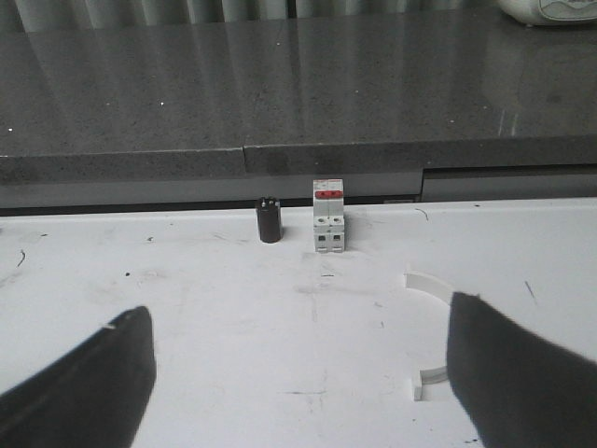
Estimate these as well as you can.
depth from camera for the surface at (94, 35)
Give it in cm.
104.9 centimetres
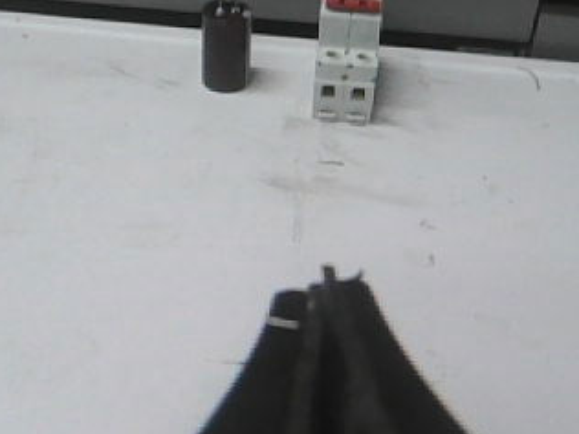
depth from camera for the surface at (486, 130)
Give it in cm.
52.9 centimetres
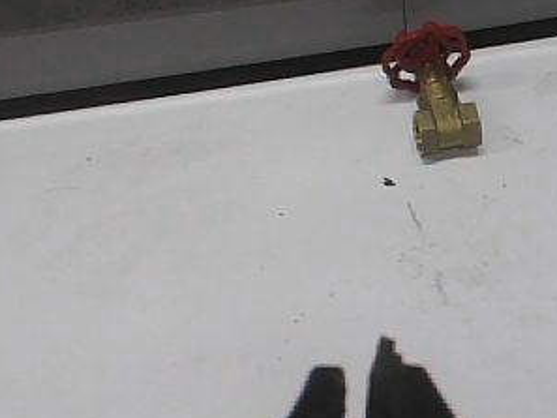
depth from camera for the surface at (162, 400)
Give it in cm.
40.2 centimetres
